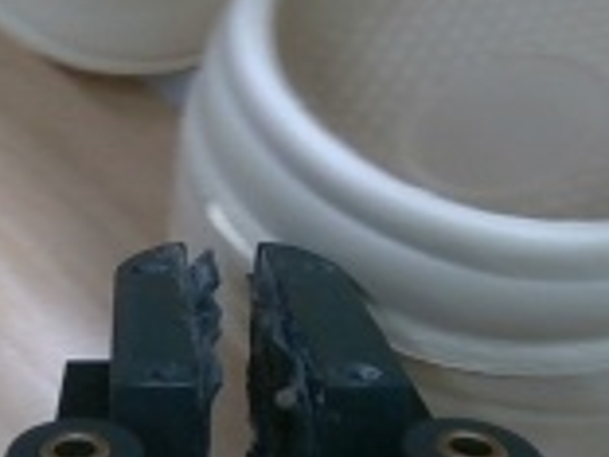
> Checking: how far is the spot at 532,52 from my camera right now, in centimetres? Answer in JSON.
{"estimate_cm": 13.3}
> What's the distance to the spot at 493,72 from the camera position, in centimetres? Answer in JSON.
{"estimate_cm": 13.0}
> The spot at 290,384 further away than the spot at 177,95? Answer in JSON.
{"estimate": false}
